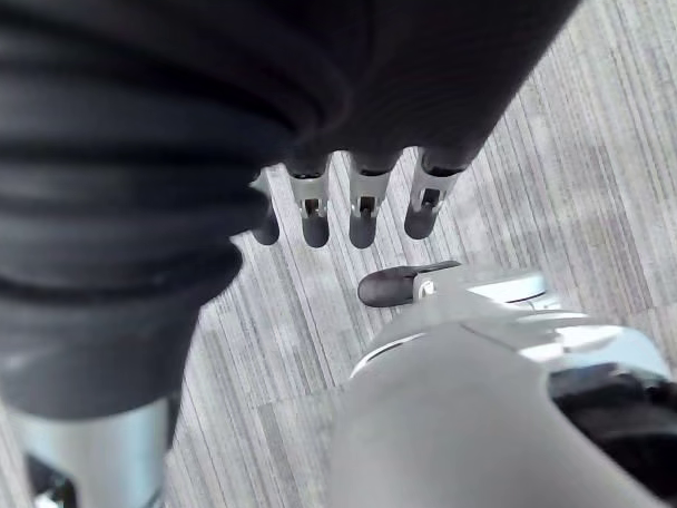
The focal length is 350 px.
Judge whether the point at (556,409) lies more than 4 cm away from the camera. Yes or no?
Yes
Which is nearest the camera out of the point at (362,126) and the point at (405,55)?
The point at (405,55)
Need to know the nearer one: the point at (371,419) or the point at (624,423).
The point at (624,423)
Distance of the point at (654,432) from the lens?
7.3 cm
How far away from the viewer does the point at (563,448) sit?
7.8 cm
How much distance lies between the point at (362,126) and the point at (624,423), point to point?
8.8 cm
